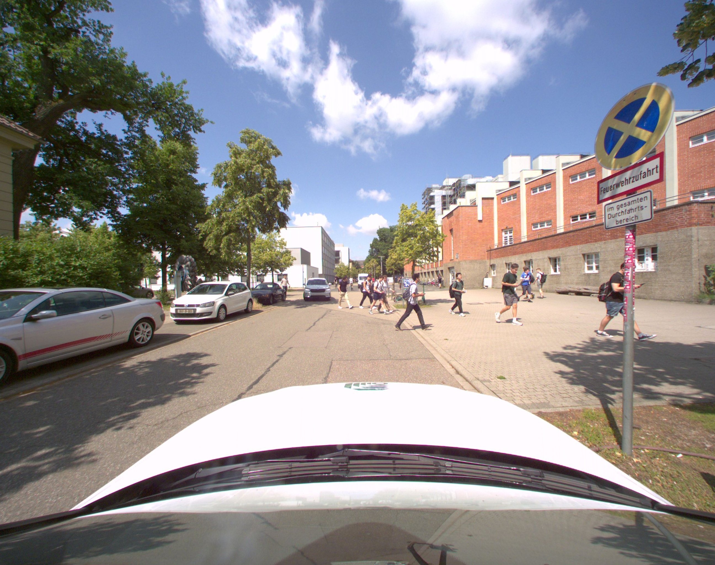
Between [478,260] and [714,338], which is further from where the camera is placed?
[478,260]

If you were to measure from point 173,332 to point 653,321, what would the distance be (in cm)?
1425

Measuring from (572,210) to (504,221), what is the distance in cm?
634

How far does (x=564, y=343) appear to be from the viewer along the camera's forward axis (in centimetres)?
605

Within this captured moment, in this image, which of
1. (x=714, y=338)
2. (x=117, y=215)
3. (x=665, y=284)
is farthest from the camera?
(x=117, y=215)

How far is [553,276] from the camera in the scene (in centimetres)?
1907

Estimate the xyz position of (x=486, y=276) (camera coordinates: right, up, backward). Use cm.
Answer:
(1342, 47, -2896)

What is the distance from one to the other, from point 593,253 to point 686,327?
10.6 m

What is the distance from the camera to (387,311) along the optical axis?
12.2 metres

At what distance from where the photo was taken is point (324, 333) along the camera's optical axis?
25.9ft

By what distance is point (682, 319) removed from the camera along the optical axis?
8.09m

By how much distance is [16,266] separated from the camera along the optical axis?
25.5 ft

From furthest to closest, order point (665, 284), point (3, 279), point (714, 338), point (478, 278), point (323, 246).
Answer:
point (323, 246) > point (478, 278) > point (665, 284) > point (3, 279) > point (714, 338)

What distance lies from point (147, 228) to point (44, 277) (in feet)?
42.6

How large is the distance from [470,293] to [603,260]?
9.72 m

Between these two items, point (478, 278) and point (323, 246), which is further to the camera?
point (323, 246)

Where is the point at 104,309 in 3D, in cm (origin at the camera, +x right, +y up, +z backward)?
(-504, -55, -523)

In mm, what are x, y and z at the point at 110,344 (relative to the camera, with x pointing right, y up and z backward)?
(-5153, -1292, -5474)

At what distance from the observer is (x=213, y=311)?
9.27 m

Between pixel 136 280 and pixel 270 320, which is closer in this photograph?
pixel 270 320

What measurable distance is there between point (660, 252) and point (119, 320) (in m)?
19.9

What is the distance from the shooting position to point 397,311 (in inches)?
518

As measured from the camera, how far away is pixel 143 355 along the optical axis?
5573mm
